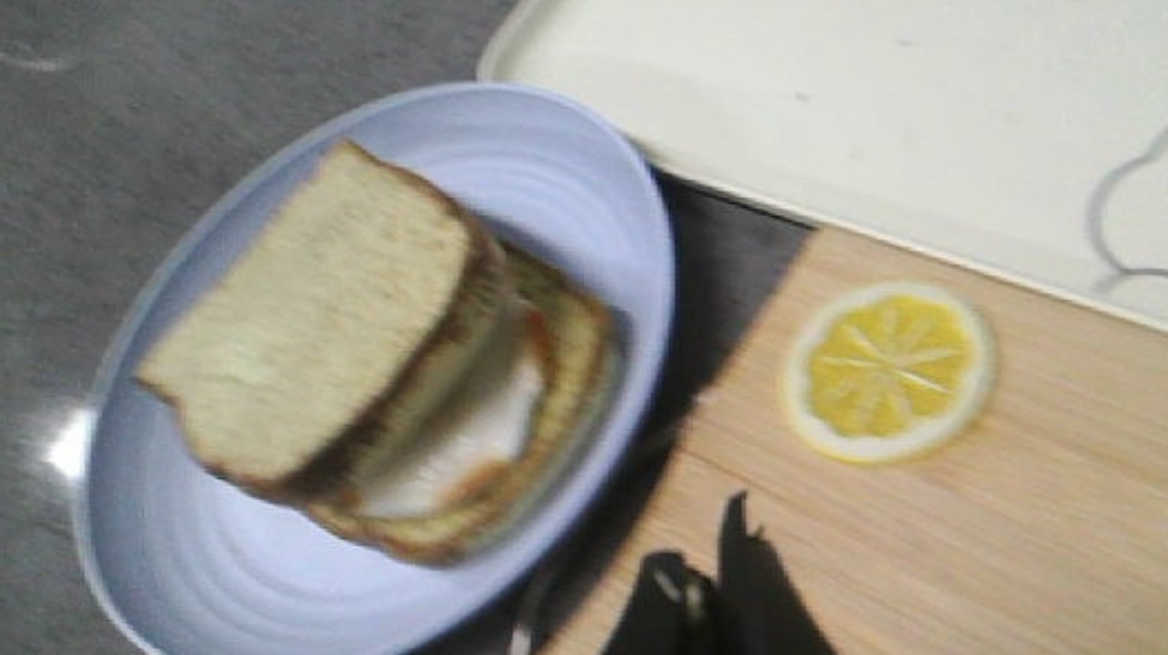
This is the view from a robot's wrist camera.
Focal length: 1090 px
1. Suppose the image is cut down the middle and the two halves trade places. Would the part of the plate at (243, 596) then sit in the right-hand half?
Yes
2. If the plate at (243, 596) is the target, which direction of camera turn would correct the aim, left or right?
Left
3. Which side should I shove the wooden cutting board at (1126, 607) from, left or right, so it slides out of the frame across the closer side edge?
Left
